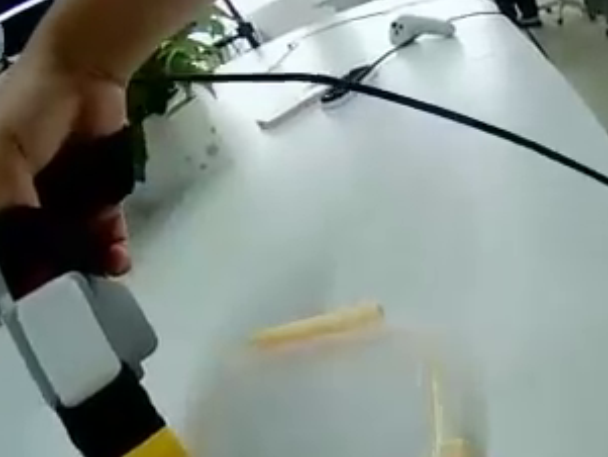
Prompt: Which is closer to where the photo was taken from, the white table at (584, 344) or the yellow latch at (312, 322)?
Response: The white table is in front.

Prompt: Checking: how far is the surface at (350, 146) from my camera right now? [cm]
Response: Depth: 46.7 cm.

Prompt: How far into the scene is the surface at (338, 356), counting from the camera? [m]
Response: That's 0.246 m.

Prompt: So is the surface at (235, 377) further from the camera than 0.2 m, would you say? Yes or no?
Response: Yes

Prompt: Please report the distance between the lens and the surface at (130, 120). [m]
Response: I'd estimate 0.541 m.

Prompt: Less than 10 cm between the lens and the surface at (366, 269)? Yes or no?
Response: No

